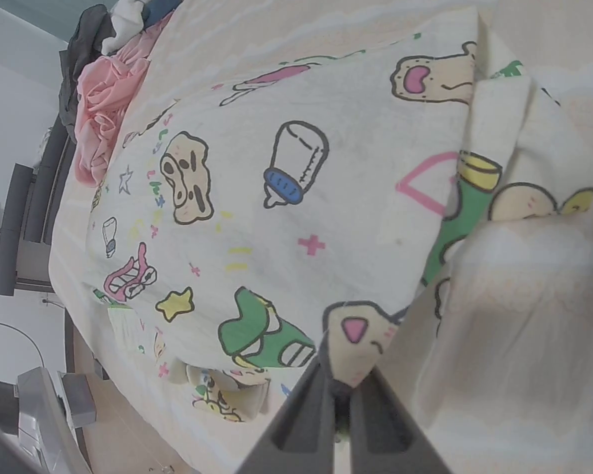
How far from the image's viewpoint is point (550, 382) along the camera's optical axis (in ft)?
0.197

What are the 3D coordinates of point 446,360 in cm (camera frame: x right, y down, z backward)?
(5.6, 4.8, -8.3)

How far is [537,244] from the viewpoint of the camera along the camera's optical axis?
0.229 feet

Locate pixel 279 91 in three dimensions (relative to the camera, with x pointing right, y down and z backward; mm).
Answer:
(-8, -56, -92)

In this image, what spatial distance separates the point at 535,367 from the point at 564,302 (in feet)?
0.087

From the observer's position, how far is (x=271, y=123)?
9.1 cm

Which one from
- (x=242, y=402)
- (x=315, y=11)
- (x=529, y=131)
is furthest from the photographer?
(x=315, y=11)

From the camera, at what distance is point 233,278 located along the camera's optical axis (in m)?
0.106

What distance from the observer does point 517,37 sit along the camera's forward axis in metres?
0.075

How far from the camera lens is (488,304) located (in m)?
0.078

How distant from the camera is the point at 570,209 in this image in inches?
2.41

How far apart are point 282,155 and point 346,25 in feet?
0.428

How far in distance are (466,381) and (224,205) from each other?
0.120 meters

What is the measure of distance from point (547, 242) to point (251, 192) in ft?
0.373

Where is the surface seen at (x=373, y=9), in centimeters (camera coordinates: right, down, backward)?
(4.6, -15.2, -13.0)

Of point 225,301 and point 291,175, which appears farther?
point 225,301

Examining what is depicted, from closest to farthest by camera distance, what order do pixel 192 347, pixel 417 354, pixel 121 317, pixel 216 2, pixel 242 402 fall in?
pixel 417 354, pixel 192 347, pixel 242 402, pixel 121 317, pixel 216 2

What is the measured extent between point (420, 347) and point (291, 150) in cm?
8.9

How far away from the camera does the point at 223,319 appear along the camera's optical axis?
107mm

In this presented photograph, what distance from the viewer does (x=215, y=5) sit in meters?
0.292

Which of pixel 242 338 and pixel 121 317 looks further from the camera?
pixel 121 317

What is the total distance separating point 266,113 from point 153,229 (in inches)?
3.87

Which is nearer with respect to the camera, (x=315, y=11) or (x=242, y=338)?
(x=242, y=338)
